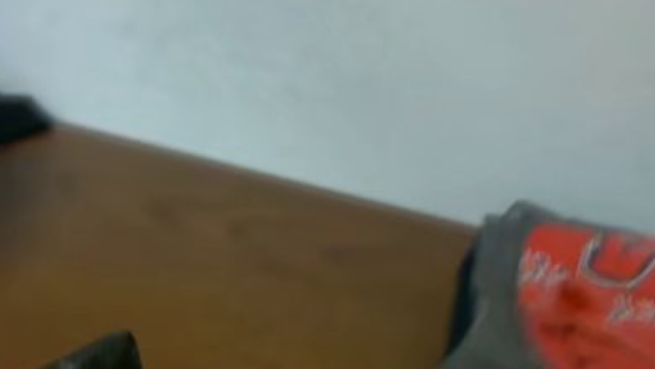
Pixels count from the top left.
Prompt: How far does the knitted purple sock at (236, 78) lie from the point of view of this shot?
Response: not visible

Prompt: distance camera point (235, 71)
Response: 0.621 m

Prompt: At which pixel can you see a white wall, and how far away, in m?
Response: (375, 26), 0.541 m

